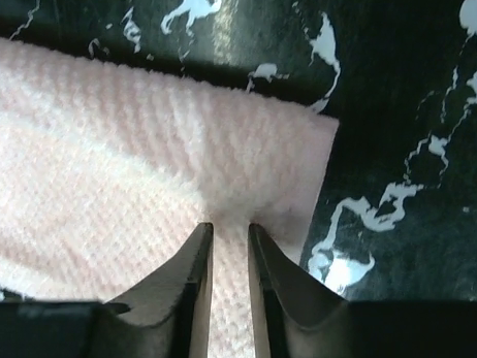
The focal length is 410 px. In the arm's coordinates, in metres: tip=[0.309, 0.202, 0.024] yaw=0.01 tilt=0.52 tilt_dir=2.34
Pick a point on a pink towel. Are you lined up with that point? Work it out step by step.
Pink towel: pixel (59, 173)
Where the gripper would land: (231, 230)
Offset right in the image ~ -0.073 m
Offset up in the image ~ 0.013 m
Image right, in the arm's axes = (cos(yaw), sin(yaw)) = (cos(0.01), sin(0.01)) = (1.000, 0.010)
Image up, in the arm's axes = (-sin(yaw), cos(yaw)) = (-0.010, 1.000)
Move = offset right * image right + offset up * image up = -0.073 * (1.000, 0.010) + 0.013 * (-0.010, 1.000) = (-0.073, 0.012) m
Target = tip + move = (0.309, 0.202) + (-0.073, 0.012) = (0.236, 0.214) m
Distance to move = sqrt((-0.073)**2 + 0.012**2) = 0.074 m
Lined up (within 0.02 m)? 0.074 >= 0.02, so no
